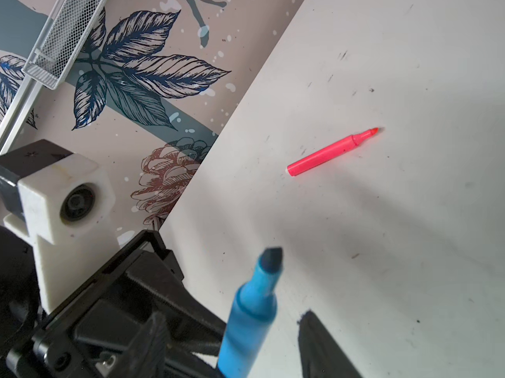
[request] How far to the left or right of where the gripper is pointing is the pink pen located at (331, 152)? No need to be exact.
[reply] Right by 5 in
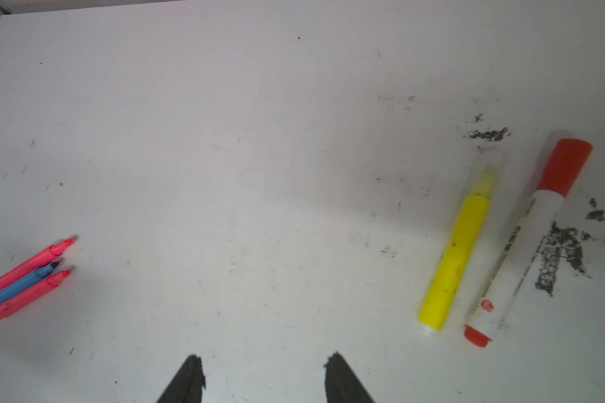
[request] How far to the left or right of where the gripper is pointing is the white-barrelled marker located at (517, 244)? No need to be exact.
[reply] Right by 7 in
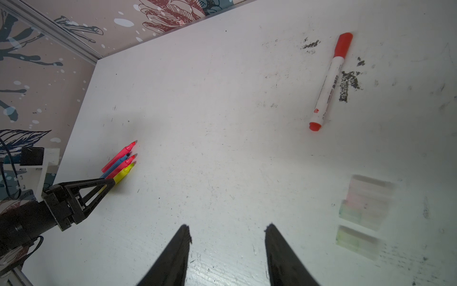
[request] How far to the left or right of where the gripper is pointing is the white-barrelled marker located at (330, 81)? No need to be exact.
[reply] Right by 6 in
